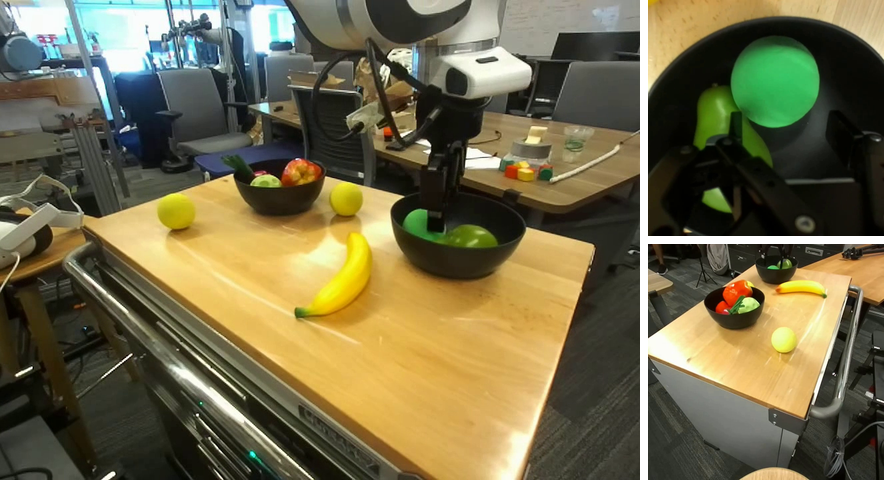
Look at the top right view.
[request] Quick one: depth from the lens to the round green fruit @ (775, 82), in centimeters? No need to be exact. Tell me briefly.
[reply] About 15 cm.
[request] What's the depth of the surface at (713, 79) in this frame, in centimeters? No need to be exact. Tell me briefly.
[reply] Roughly 18 cm from the viewpoint.
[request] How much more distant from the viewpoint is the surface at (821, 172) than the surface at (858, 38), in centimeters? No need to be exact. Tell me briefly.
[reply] Close to 9 cm.
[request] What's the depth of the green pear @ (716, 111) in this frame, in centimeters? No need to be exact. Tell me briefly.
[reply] 17 cm or so.
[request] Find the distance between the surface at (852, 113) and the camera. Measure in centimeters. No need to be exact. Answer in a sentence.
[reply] The surface at (852, 113) sits about 19 cm away.
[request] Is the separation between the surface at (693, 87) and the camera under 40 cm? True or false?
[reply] True
